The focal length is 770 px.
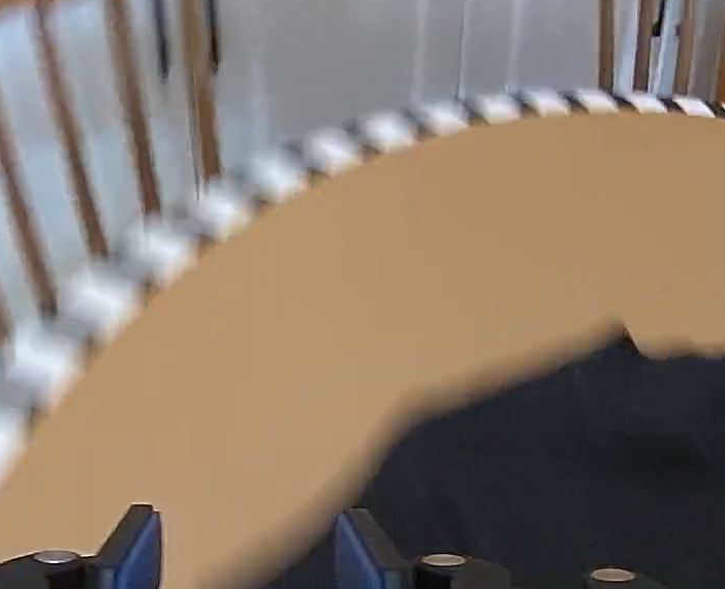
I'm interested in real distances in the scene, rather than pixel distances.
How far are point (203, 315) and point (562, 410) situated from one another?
0.165 meters

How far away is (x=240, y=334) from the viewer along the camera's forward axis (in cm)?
34.1

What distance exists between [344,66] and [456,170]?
73.5 cm

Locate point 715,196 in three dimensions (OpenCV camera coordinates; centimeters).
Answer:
(24.0, -6.9, 48.4)

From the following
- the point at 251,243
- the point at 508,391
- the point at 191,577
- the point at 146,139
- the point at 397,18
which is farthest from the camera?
the point at 397,18

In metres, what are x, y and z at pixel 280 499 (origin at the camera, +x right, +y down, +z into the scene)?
(-0.029, 0.074, 0.270)

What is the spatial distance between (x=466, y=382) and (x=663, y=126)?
0.355m

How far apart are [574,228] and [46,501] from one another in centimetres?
31.5

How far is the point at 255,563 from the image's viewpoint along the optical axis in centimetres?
24.7

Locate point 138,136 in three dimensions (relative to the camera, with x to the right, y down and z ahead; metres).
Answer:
(-0.208, -0.152, 0.701)

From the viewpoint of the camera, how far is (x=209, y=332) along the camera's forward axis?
34.0 centimetres

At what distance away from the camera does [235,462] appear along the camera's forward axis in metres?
0.283

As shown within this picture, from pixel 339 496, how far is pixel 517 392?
0.089m

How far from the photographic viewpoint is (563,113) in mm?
567

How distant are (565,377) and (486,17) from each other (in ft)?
3.302

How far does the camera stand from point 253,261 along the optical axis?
386mm

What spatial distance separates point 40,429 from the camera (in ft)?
0.939

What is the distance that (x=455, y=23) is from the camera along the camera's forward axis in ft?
3.861

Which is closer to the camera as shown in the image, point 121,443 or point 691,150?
point 121,443

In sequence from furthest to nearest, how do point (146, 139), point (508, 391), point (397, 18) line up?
point (397, 18)
point (146, 139)
point (508, 391)

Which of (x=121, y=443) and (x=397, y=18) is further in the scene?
(x=397, y=18)

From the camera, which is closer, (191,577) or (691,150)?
(191,577)

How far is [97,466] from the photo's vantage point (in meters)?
0.275
